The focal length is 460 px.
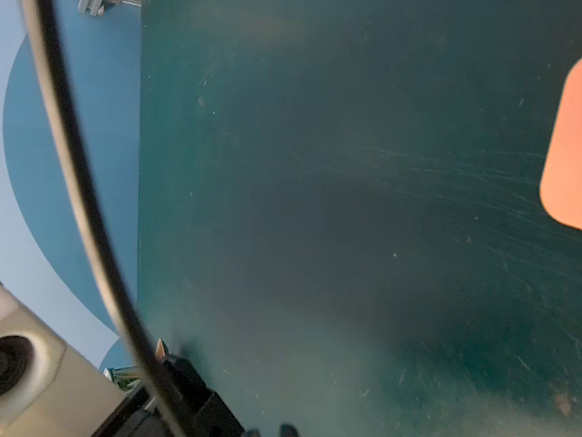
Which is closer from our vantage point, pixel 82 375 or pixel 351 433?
pixel 82 375

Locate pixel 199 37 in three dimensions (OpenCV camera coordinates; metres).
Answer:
(-0.100, -0.183, 0.482)

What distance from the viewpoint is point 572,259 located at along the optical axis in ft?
0.558

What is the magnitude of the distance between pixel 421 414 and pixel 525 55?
6.13 inches

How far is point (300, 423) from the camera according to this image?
1.031 ft

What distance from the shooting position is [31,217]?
0.697 meters

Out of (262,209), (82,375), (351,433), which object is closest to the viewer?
(82,375)

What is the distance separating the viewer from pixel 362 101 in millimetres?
263

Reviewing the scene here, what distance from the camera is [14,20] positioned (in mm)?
686

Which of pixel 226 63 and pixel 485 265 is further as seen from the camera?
pixel 226 63

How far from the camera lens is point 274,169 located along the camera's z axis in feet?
1.134

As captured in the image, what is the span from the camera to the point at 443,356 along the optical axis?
0.216 m

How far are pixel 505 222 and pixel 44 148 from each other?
713 mm

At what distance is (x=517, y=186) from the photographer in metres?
0.187

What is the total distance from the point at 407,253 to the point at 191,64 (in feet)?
1.212

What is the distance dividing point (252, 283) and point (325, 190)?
0.384 ft

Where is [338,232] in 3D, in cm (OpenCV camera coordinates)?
(2.8, 0.7, 28.0)

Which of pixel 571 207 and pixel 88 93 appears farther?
pixel 88 93

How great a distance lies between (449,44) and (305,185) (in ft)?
0.417

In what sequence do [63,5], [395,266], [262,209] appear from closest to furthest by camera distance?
1. [395,266]
2. [262,209]
3. [63,5]

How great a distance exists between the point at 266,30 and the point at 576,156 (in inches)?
10.65

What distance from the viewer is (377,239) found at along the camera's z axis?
252 mm

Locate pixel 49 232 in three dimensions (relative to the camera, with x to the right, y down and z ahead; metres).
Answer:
(-0.391, 0.018, 0.710)
